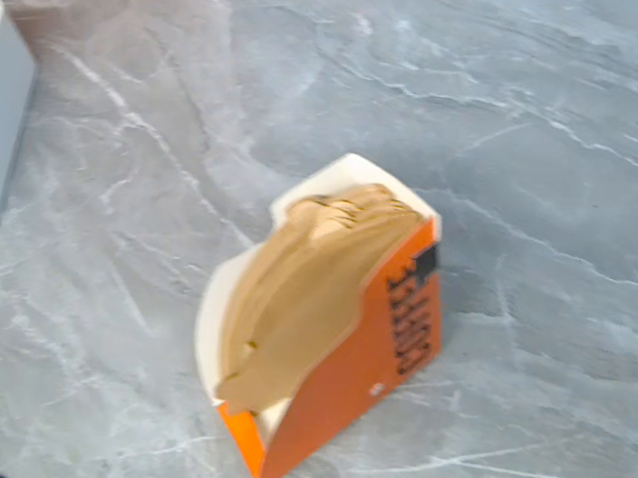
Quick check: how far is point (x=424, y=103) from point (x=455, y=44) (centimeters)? 6.2
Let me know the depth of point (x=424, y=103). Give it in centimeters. 43.4
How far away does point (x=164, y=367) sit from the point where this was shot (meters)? 0.363
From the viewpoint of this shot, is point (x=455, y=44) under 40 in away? Yes
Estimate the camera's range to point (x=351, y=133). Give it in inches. 16.9
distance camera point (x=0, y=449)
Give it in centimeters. 35.2
